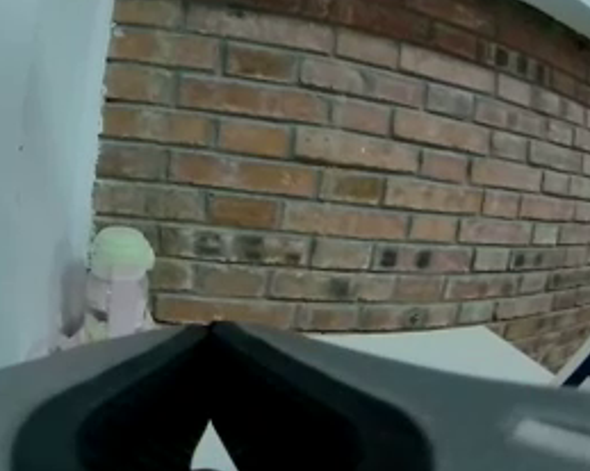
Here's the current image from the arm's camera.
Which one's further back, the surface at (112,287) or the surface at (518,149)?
surface at (518,149)
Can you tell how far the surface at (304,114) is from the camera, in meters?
0.522
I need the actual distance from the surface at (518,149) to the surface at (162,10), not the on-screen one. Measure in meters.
0.747
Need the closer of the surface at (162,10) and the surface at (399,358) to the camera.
surface at (162,10)
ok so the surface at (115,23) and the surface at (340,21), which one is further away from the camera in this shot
surface at (340,21)
